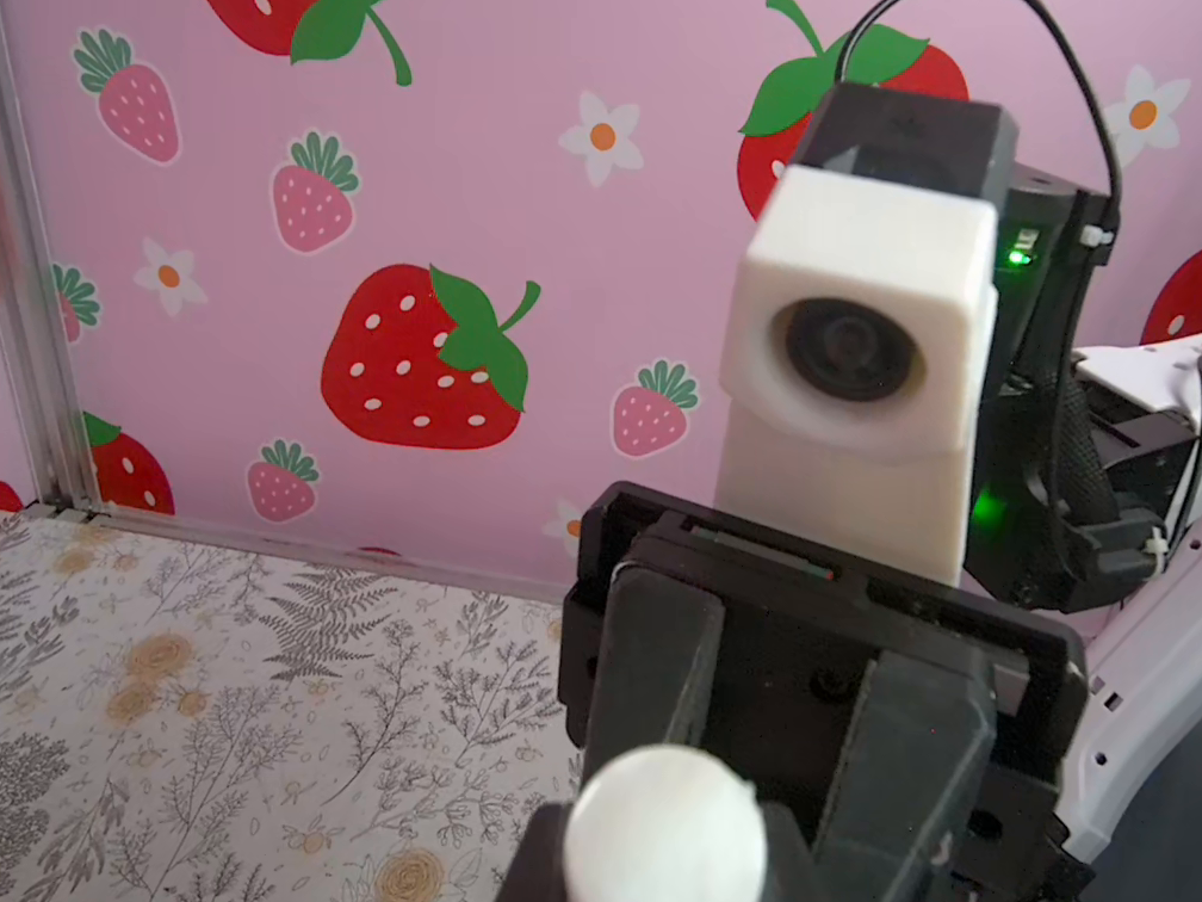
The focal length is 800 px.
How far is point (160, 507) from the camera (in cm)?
75.1
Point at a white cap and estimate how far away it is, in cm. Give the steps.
Pixel: (649, 821)
Endpoints: (567, 896), (760, 896)
Span in pixels = 760 - 567 = 193 px
Real span ~ 1.6 cm
Depth = focal length * real span / span in pixels = 800 * 1.6 / 193 = 6.6 cm
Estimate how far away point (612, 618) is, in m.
0.150
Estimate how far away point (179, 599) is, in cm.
62.5
